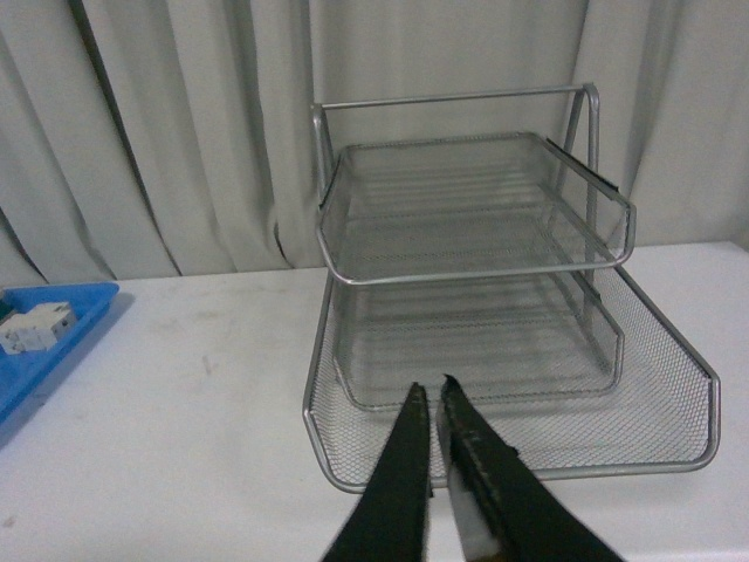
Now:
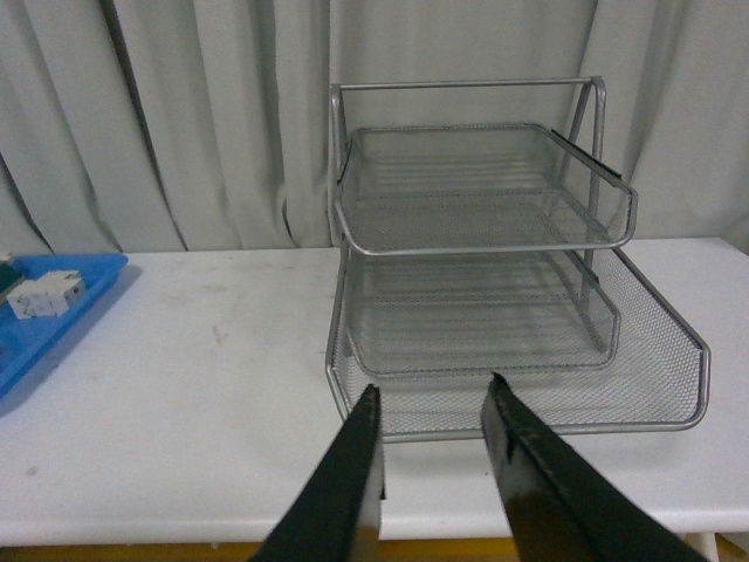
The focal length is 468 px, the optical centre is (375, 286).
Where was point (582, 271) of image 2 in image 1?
[583, 288]
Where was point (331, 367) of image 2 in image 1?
[309, 410]
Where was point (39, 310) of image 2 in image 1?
[28, 345]
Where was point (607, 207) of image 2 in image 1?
[606, 221]
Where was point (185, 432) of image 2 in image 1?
[170, 473]
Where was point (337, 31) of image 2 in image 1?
[319, 48]
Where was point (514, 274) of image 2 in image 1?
[514, 290]
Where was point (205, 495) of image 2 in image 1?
[187, 544]
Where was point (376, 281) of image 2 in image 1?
[370, 303]
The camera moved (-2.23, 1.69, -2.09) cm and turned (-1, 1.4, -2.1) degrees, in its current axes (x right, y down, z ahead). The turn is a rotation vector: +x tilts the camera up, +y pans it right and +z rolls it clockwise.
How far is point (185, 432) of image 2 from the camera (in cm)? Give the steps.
Same point in image 1: (170, 473)
Lens distortion: small
With the camera's turn undone = (170, 473) rotated by (1, -1.4, 2.1) degrees = (151, 458)
Parallax in x = 151 - 185 = -34 px
Pixels from centre = 151 - 375 = -224 px
Depth = (focal length × move right - pixels from centre × move ahead) / parallax = (468 × (-2.23) - (-224) × (-2.09)) / (-34) = (-1043.64 - 468.16) / (-34) = -1511.8 / (-34) = 44.5 cm
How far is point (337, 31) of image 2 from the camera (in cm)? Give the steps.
Same point in image 1: (319, 48)
Lens distortion: small
With the camera's turn undone = (319, 48) rotated by (1, -1.4, 2.1) degrees = (316, 35)
Parallax in x = 316 - 337 = -21 px
Pixels from centre = 316 - 375 = -59 px
Depth = (focal length × move right - pixels from centre × move ahead) / parallax = (468 × (-2.23) - (-59) × (-2.09)) / (-21) = (-1043.64 - 123.31) / (-21) = -1166.95 / (-21) = 55.6 cm
